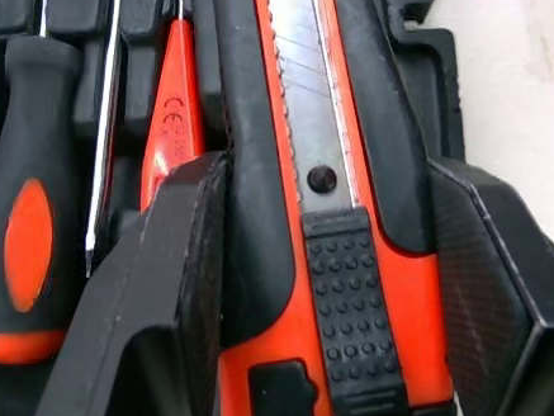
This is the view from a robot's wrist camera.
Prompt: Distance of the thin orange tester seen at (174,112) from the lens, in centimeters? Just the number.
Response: 14.7

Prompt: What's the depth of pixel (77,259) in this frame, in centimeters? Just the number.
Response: 13.9

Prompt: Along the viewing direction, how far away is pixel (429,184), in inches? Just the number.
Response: 3.5

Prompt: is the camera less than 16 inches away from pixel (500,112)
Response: yes

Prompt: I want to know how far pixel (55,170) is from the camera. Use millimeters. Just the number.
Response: 145

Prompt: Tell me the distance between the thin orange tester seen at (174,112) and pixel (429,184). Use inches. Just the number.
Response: 3.4

